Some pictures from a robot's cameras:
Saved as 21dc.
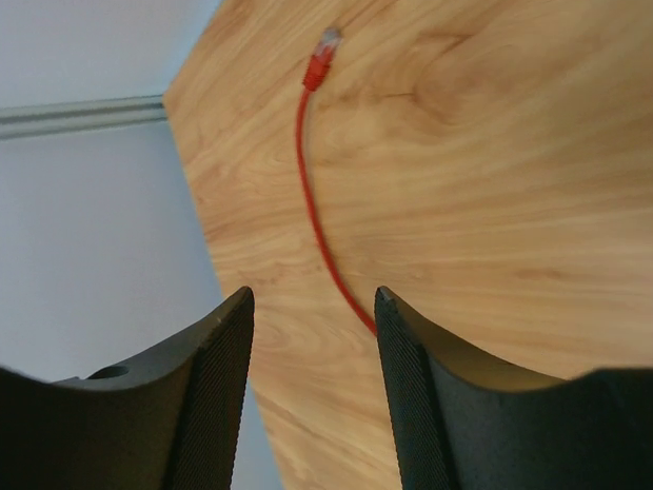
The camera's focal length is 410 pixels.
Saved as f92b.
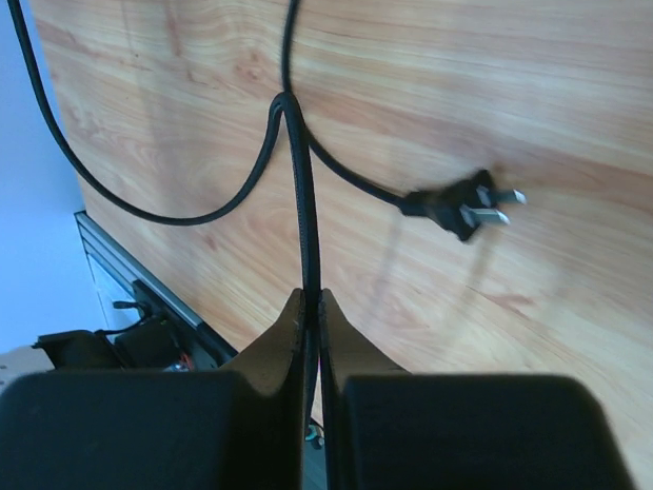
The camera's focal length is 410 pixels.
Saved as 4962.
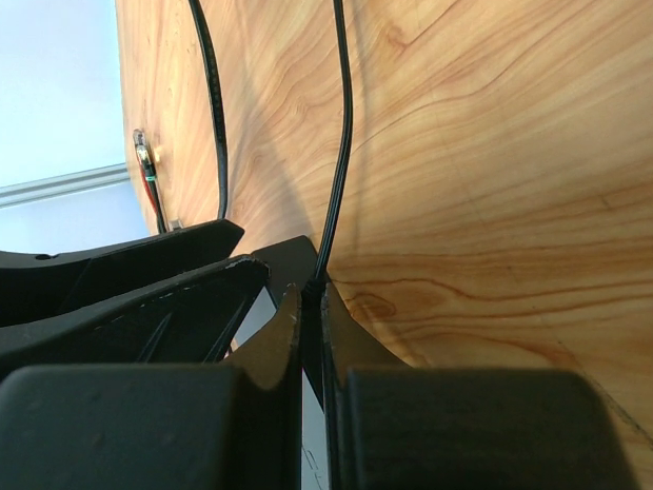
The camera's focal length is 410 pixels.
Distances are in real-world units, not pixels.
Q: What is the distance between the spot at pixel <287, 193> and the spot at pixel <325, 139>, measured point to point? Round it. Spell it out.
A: Four centimetres.
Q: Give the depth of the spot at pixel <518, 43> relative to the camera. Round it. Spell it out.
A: Seven centimetres.
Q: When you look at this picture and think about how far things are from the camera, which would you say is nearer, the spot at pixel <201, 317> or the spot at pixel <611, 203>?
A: The spot at pixel <611, 203>.
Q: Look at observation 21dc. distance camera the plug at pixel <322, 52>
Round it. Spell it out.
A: Twenty-seven centimetres.
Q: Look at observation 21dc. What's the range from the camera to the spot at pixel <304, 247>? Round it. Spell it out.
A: Thirty-seven centimetres.
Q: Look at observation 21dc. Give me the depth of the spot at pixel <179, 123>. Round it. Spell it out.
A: Fifty-four centimetres.
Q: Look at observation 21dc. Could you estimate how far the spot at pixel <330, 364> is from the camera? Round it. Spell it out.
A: Forty centimetres.
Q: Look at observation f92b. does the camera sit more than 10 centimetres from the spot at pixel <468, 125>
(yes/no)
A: Yes.
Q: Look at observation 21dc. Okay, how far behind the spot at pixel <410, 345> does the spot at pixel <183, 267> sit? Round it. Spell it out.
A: Fifty-two centimetres.
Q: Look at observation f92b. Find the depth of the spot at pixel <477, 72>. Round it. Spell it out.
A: Sixteen centimetres.
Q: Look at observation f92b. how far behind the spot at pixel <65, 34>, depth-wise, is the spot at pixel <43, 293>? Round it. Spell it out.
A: Twenty-four centimetres.
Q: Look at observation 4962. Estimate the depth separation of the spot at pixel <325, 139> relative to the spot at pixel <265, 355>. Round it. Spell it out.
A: Five centimetres.
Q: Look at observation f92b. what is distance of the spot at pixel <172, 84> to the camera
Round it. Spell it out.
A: Thirty-two centimetres.
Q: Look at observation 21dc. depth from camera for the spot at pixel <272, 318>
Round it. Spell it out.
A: Forty-eight centimetres.
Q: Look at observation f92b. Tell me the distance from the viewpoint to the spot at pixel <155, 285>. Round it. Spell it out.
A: Fifty centimetres.
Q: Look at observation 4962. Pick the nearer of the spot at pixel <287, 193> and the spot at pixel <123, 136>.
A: The spot at pixel <287, 193>.
